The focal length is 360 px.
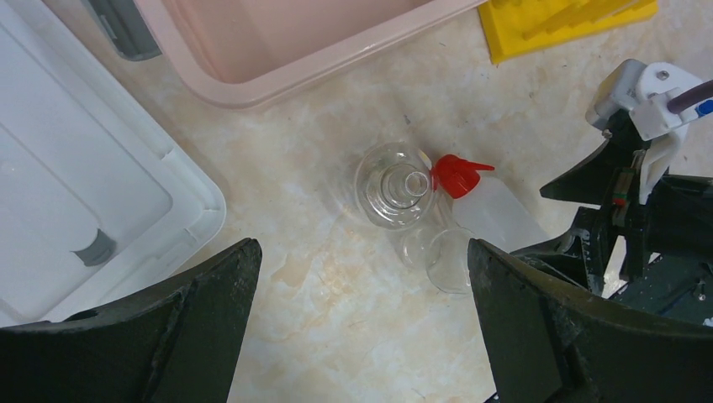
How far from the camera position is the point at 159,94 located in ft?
1.032

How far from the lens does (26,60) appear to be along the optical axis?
0.288 meters

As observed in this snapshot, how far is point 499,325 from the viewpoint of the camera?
0.374 feet

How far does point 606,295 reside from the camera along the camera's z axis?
43.8 cm

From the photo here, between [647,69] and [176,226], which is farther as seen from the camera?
[176,226]

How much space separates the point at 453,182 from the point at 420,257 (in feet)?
0.285

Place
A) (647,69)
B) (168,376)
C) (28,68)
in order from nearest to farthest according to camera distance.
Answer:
(168,376) → (647,69) → (28,68)

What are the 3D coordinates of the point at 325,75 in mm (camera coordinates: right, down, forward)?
(-22, -75, 214)

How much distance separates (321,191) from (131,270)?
178 mm

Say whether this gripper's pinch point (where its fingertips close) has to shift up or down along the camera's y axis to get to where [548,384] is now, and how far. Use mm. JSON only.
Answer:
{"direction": "down", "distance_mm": 24}

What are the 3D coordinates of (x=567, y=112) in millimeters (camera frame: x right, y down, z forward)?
(240, -104, 421)

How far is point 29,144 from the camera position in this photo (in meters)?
0.289

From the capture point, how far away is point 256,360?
33.9cm

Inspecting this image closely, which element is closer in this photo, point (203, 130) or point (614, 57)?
point (203, 130)

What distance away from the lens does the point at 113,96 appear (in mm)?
297

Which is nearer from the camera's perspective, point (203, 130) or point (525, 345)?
point (525, 345)

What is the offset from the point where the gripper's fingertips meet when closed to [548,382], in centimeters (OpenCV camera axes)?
(4.4, 2.3, -6.5)

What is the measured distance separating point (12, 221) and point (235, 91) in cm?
24.3

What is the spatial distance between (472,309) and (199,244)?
28.5 centimetres

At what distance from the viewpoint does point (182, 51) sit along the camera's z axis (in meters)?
0.186

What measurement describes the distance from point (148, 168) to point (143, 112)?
0.046m

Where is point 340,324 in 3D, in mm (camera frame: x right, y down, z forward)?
(-22, 121, 358)

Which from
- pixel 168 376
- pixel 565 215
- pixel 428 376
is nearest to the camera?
pixel 168 376

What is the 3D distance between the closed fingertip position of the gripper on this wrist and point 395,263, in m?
0.229

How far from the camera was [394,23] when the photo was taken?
0.710 ft

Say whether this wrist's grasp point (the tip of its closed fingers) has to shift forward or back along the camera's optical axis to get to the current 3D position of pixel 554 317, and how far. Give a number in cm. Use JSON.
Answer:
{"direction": "back", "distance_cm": 6.8}

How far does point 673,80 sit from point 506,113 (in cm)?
20.1
